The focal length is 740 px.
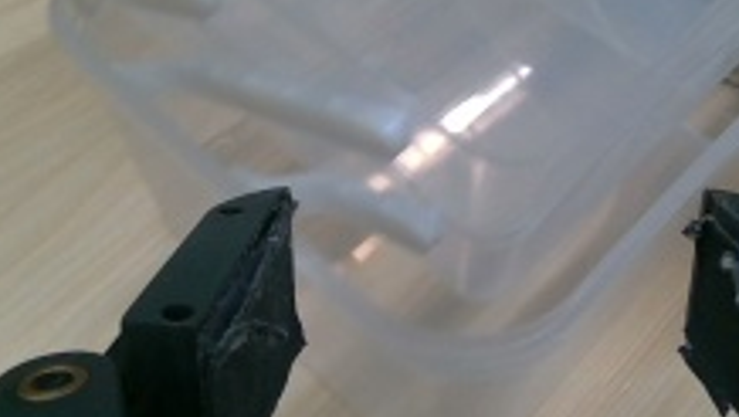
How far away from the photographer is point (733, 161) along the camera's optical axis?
0.208 m

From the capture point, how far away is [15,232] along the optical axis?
30.5cm

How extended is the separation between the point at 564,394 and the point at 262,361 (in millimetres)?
193

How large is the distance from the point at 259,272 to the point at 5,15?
1.172 feet

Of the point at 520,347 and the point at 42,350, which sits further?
the point at 42,350

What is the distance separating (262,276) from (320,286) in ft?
0.287

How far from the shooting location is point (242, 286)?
8.4cm

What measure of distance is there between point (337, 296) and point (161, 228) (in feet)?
0.498

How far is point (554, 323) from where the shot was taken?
6.44 inches

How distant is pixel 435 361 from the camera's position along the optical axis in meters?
0.162

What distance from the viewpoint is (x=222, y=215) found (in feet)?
0.315

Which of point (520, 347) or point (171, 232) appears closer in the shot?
point (520, 347)

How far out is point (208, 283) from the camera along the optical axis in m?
0.080

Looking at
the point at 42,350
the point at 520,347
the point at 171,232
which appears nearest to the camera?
the point at 520,347

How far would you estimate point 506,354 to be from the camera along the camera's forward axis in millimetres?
162

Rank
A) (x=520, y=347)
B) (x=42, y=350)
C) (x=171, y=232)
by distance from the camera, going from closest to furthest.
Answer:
(x=520, y=347), (x=42, y=350), (x=171, y=232)

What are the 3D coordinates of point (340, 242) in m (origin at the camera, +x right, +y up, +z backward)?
(-0.011, -0.013, -0.294)

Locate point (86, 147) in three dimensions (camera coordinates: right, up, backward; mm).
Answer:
(-122, 27, -330)

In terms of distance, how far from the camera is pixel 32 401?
69 mm

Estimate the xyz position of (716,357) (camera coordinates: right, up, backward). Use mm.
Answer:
(44, -19, -89)

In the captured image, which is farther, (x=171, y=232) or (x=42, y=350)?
(x=171, y=232)

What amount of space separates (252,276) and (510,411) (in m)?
0.183

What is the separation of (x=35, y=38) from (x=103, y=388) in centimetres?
34.7
